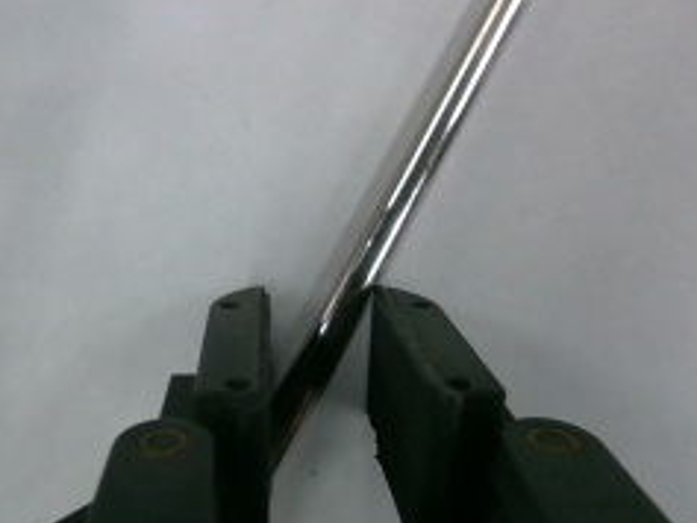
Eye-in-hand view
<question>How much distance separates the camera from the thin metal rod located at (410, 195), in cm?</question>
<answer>Somewhere near 11.0 centimeters.</answer>
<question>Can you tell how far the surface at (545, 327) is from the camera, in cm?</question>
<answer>It's about 11.4 centimeters away.</answer>
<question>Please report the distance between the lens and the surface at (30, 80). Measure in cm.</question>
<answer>Close to 10.0 centimeters.</answer>
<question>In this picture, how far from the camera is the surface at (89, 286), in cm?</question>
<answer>Roughly 10.4 centimeters from the viewpoint.</answer>
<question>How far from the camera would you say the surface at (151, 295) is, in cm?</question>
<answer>Close to 10.6 centimeters.</answer>
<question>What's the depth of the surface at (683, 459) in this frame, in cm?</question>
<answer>Depth: 12.0 centimeters.</answer>
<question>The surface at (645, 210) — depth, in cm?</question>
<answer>11.5 centimeters, roughly.</answer>
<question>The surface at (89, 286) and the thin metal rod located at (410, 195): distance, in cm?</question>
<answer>Roughly 5.6 centimeters.</answer>
